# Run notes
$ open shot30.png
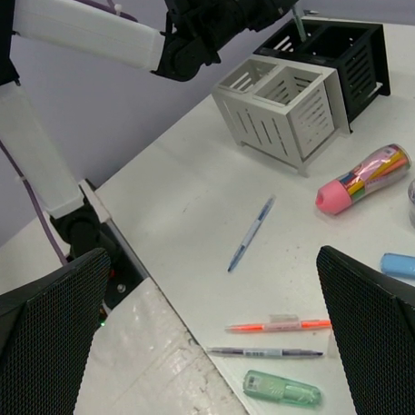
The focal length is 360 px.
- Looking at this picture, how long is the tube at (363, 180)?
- Approx. 5.3 inches.
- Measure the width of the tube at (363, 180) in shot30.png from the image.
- Approx. 1.5 inches.
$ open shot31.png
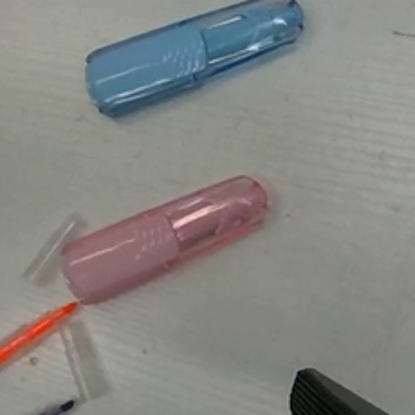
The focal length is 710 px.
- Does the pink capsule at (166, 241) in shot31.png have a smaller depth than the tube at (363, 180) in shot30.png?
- Yes.
